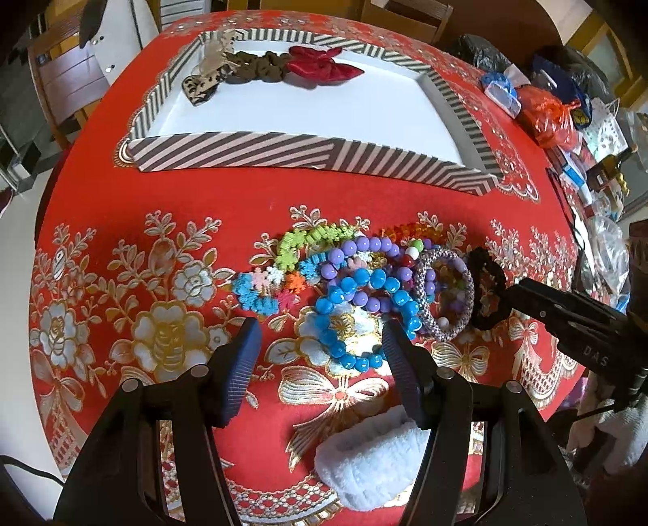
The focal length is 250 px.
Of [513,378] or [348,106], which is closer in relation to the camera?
[513,378]

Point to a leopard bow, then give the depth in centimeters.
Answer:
(202,84), 16.6 centimeters

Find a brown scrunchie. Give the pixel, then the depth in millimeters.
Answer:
(254, 68), 192 millimeters

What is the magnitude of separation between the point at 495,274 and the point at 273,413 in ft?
0.676

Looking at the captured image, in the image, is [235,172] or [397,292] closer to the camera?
[397,292]

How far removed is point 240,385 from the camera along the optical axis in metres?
0.085

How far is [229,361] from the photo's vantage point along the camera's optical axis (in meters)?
0.084

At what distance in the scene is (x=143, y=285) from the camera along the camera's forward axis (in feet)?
0.415

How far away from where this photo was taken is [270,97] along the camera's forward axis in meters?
0.198

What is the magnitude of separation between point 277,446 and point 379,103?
1.060ft

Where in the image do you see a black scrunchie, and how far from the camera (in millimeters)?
(486, 291), 185 millimeters

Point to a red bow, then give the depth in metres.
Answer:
(324,68), 0.202 metres

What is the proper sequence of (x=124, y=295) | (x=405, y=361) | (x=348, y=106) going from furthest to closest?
(x=348, y=106) > (x=124, y=295) > (x=405, y=361)

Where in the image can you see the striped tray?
(283, 155)

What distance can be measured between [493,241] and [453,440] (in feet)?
0.739

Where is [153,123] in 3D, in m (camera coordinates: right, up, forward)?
(-0.136, 0.115, 0.144)

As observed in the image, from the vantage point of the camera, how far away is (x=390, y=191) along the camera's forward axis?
0.191m

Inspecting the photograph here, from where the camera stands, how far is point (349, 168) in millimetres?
180

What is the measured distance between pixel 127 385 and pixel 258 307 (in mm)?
83

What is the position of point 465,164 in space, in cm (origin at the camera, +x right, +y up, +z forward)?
(16.3, 11.4, 23.1)

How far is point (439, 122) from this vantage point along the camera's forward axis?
253mm

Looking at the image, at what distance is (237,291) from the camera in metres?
0.132

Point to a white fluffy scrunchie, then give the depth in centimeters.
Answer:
[364, 465], 8.8 centimeters
